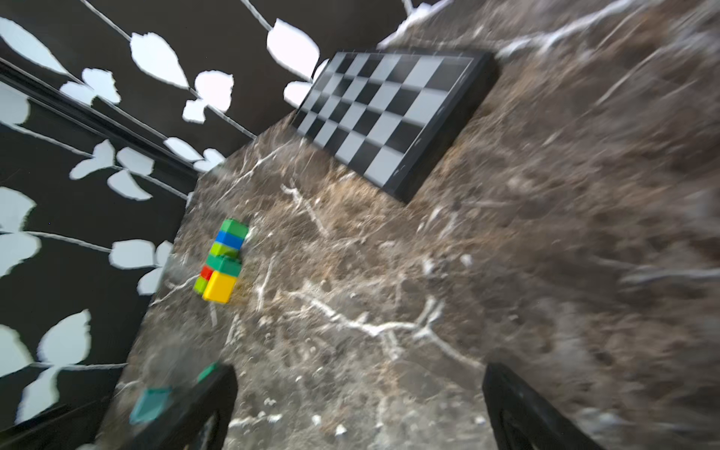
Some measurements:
- closer to viewer the fuzzy checkered board at (393, 113) vs the pale blue brick at (150, 405): The fuzzy checkered board.
- farther from viewpoint the spot at pixel (641, 57) vs the spot at pixel (579, 326): The spot at pixel (641, 57).
- 3D dist the pale blue brick at (150, 405) to the fuzzy checkered board at (393, 113): 0.523 m.
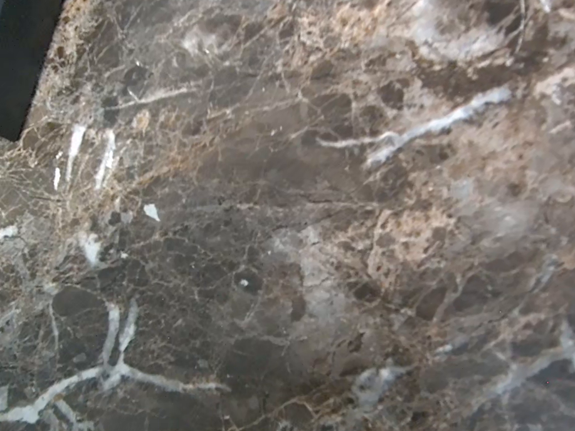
- 3D dist the spot at pixel (522, 126) to the spot at pixel (496, 198): 0.023 m.
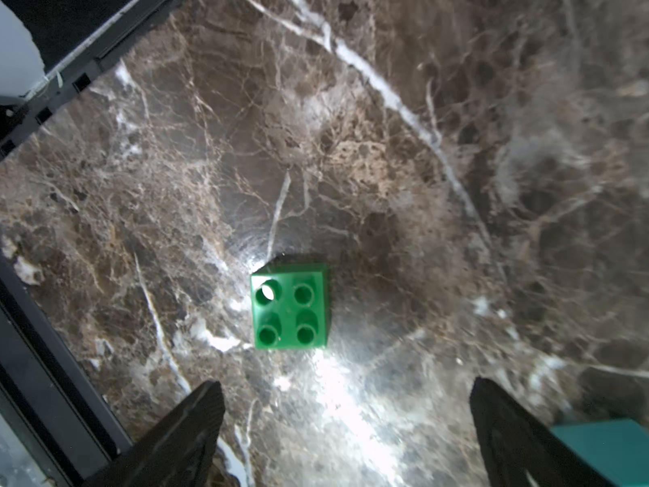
- 3D dist the green four-stud brick at (291, 309) to the spot at pixel (347, 256): 0.035 m.
